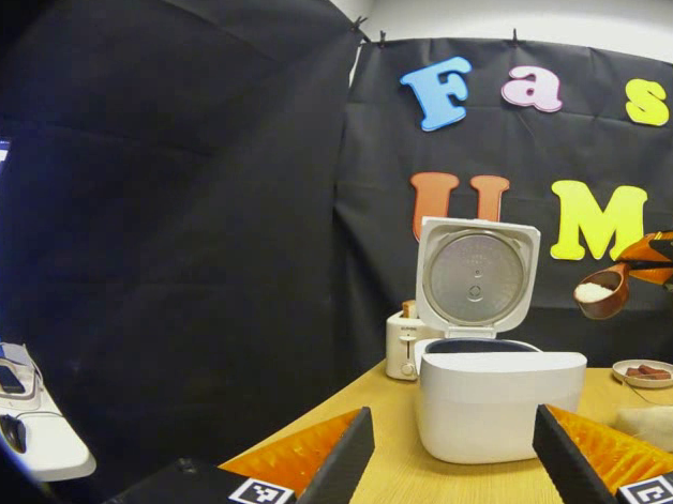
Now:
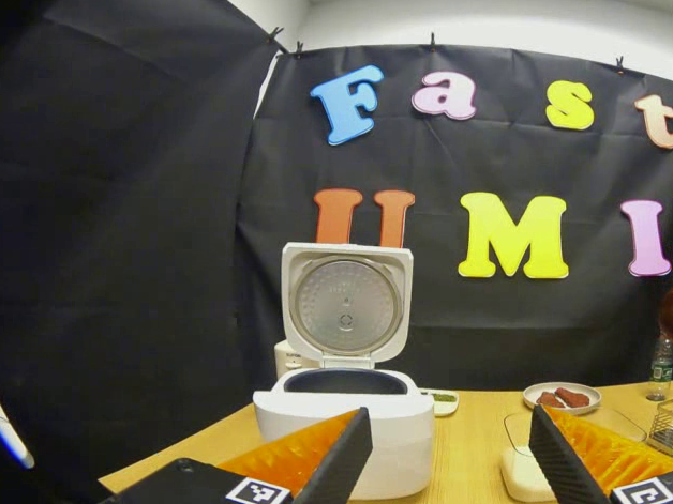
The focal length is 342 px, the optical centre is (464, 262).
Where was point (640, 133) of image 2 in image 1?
out of view
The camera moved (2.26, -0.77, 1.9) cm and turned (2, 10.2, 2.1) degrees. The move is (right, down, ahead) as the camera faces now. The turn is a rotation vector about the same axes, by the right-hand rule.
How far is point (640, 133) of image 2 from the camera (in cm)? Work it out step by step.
In image 1: out of view, so can't triangulate
Estimated depth ~ 25.9 cm
